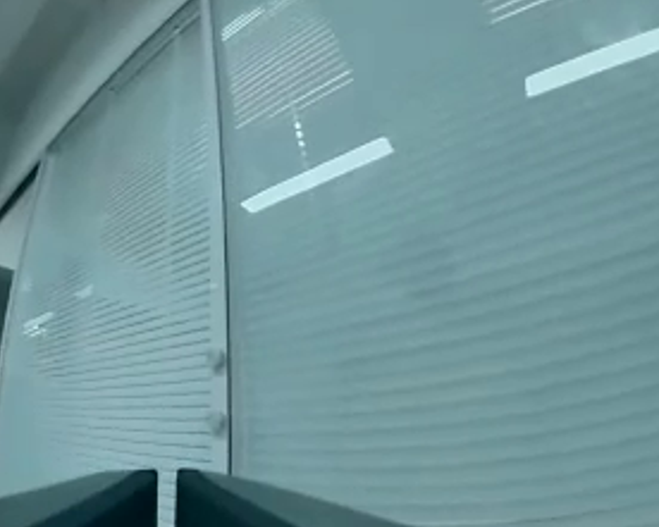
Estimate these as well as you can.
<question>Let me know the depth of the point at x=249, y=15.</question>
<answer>~79.4 centimeters.</answer>
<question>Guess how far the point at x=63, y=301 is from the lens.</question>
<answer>~81.9 centimeters.</answer>
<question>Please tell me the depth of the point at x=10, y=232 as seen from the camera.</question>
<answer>~157.0 centimeters.</answer>
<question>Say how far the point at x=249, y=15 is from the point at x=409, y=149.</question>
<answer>~58.7 centimeters.</answer>
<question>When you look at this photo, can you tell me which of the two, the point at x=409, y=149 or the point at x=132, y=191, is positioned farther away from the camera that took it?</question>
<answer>The point at x=132, y=191.</answer>
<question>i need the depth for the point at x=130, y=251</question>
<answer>~74.1 centimeters.</answer>
